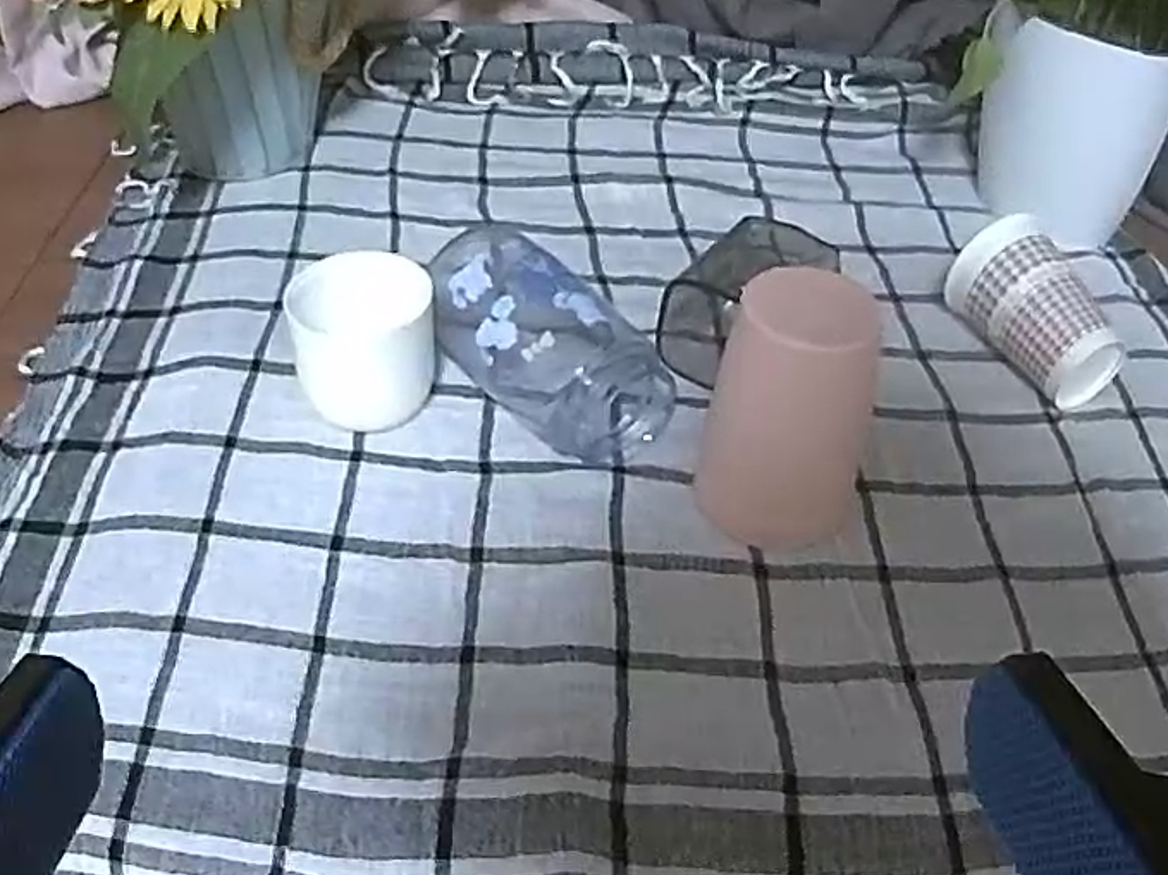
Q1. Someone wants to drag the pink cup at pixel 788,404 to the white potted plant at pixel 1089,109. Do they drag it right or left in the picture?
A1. right

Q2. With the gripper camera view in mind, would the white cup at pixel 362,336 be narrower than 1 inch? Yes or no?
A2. No

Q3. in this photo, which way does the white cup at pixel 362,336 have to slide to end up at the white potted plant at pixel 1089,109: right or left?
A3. right

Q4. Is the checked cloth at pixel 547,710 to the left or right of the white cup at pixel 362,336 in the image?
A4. right

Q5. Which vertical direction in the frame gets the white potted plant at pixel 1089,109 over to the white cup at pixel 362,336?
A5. down

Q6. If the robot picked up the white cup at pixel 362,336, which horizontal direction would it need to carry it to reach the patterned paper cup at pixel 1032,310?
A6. right

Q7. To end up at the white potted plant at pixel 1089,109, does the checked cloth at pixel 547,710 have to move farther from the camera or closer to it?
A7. farther

